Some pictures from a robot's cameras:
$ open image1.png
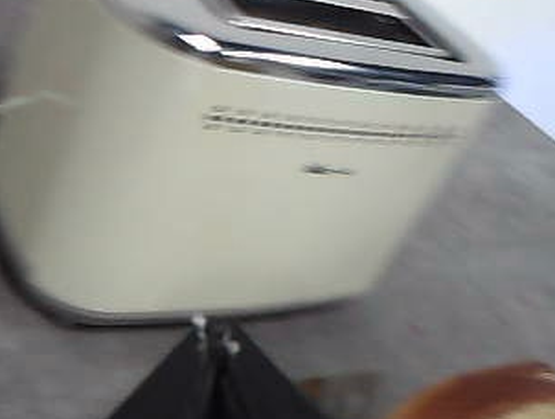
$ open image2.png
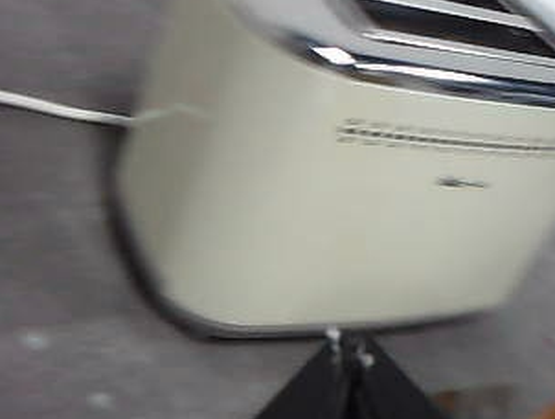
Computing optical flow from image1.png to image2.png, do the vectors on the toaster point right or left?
right
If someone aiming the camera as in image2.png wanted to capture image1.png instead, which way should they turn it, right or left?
right
